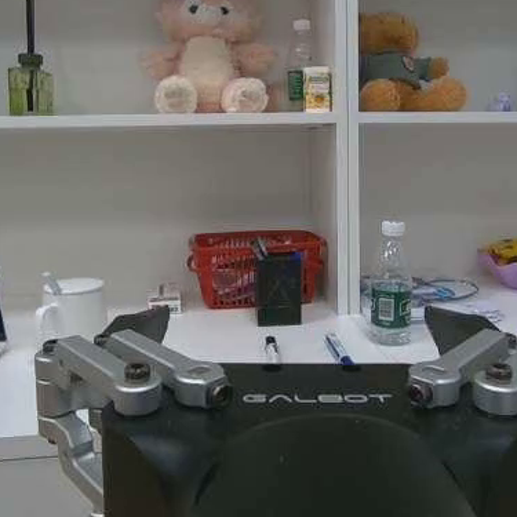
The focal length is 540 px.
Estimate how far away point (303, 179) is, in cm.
115.3
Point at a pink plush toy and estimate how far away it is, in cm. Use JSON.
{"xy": [206, 71], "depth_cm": 96.6}
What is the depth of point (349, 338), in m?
0.816
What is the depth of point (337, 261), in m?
0.932
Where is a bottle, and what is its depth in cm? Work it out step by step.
Pixel: (390, 284)
Edge pixels: (389, 345), (393, 222)
Span in the image = sqrt((393 - 389)**2 + (345 - 222)**2) = 123 px
True span ~ 17.8 cm
Depth = focal length * true span / span in the image = 540 * 17.8 / 123 = 78.1 cm
